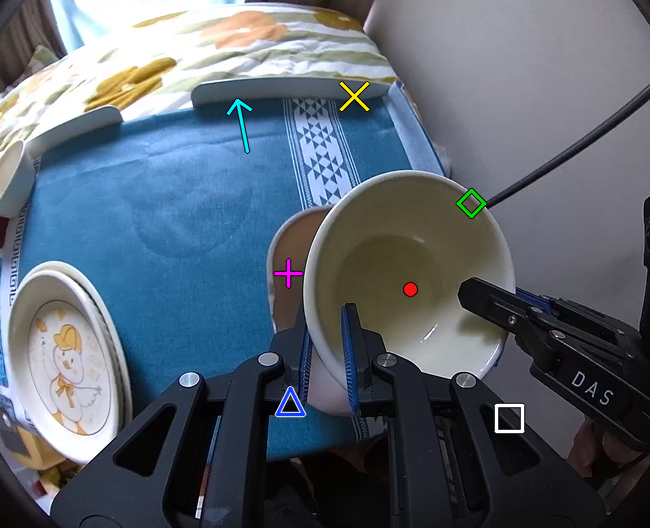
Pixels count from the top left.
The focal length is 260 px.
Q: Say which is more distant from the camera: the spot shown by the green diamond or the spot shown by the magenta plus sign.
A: the spot shown by the magenta plus sign
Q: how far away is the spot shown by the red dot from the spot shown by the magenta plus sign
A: 7.7 centimetres
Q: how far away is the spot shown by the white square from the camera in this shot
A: 4.8 centimetres
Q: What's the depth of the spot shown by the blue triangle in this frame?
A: 6.7 centimetres
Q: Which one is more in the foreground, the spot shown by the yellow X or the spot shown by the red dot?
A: the spot shown by the red dot
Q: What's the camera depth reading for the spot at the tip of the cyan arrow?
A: 26.0 centimetres
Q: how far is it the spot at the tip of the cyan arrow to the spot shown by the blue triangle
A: 32.3 centimetres
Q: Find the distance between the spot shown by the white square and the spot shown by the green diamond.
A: 10.8 centimetres
